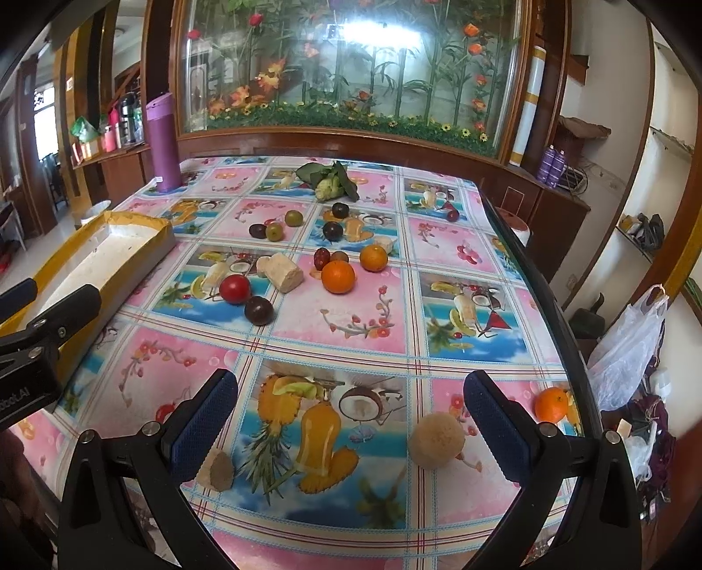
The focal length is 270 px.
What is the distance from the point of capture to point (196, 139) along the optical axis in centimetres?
112.1

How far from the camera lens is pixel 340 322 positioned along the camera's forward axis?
25.4cm

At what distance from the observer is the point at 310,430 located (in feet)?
0.572

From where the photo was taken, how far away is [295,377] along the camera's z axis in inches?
8.11

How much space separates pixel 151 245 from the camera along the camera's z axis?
0.861 feet

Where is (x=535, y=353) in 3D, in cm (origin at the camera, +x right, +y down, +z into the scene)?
(20.6, 6.7, 24.0)

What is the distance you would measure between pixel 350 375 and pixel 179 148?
1.604 metres

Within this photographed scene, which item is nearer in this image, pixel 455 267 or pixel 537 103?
pixel 455 267

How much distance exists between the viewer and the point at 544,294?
1.018ft

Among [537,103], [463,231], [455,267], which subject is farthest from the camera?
[537,103]

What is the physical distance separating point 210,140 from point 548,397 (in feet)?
5.278

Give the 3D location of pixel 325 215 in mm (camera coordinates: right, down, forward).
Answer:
(-36, -119, 405)

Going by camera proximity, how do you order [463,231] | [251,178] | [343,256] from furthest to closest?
[251,178], [463,231], [343,256]

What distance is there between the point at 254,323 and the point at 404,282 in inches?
6.72

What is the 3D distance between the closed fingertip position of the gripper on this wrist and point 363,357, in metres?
0.100

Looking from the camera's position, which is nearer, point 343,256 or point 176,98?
point 343,256

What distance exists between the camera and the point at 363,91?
104.2 centimetres

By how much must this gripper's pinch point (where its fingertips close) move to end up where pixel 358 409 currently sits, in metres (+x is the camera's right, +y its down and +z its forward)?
(0.006, 0.052, 0.062)

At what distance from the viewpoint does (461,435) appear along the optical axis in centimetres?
15.0

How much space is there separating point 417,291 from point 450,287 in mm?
46

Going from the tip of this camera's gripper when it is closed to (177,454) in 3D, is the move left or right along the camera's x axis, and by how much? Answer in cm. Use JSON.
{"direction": "left", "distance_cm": 4.9}

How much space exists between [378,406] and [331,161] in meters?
0.525

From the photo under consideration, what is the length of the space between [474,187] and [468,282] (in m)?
0.334

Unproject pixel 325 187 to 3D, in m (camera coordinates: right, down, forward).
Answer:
(-0.039, -0.173, 0.421)

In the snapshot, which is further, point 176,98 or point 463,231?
point 176,98

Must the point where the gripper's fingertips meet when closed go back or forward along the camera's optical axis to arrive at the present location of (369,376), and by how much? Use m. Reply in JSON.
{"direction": "forward", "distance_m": 0.084}

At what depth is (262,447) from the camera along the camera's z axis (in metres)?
0.159
